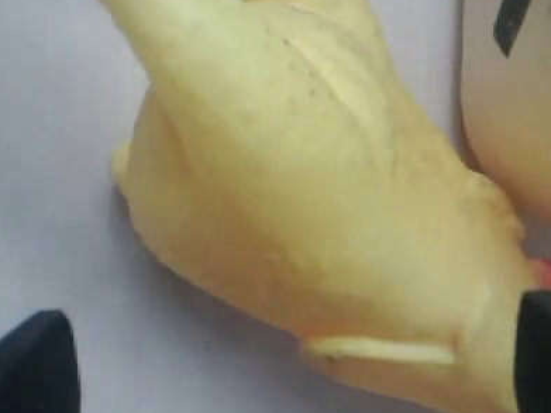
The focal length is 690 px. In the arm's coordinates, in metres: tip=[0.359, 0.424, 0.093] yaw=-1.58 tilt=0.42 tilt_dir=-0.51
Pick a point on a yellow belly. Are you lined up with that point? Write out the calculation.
Yellow belly: pixel (306, 210)
Spot straight below the gripper: (256, 313)
Offset right in the picture ≈ 0.005 m
Offset up in the picture ≈ 0.025 m
Picture right, in the arm's axes = (cos(yaw), sin(yaw)) = (cos(-1.58), sin(-1.58)) = (-0.009, -1.000)
Picture up, in the arm's axes = (-sin(yaw), cos(yaw)) = (1.000, -0.009)
Move = offset right * picture right + offset up * picture up = 0.005 * (-0.009, -1.000) + 0.025 * (1.000, -0.009) = (0.025, -0.005) m
New position = tip + move = (0.359, 0.424) + (0.025, -0.005) = (0.384, 0.419) m
Length of the move = sqrt(0.025^2 + (-0.005)^2) = 0.025 m
Lined up (within 0.02 m)? 0.025 >= 0.02, so no
